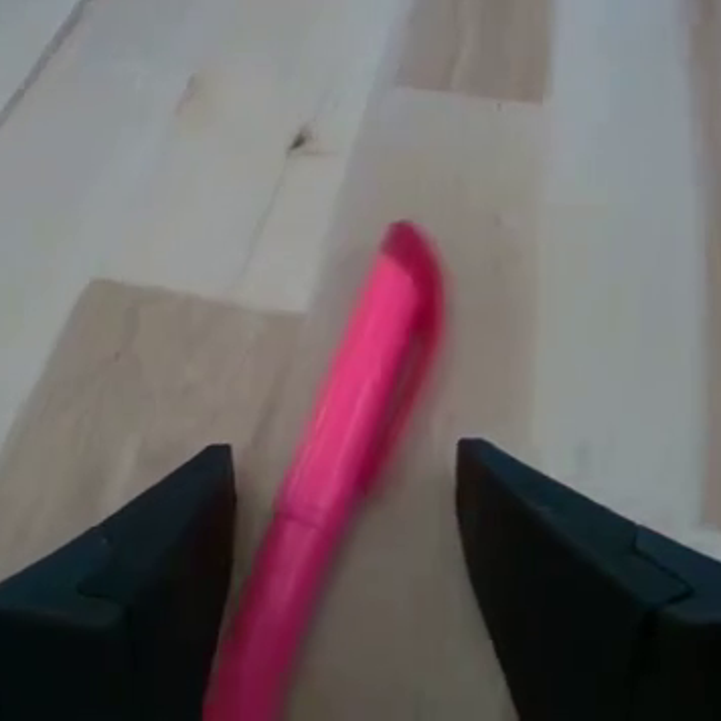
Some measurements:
(1) fingers -> the pink marker at <341, 448>: lateral, vertical, depth (inches)?
Solution: Expressed in the hand's own frame, the displacement to the pink marker at <341, 448> is 0.1 inches to the left, 0.2 inches up and 0.0 inches back.
